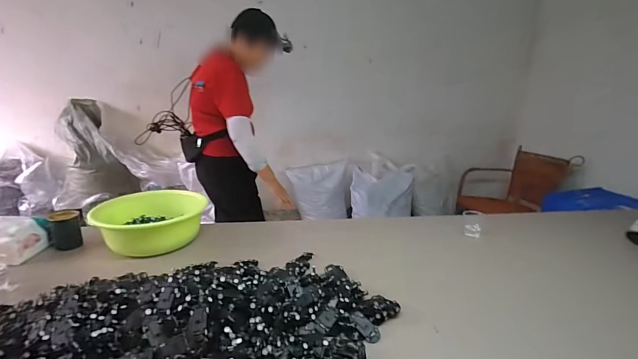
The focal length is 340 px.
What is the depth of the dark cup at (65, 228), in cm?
103.8
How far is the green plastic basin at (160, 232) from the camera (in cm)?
109.1
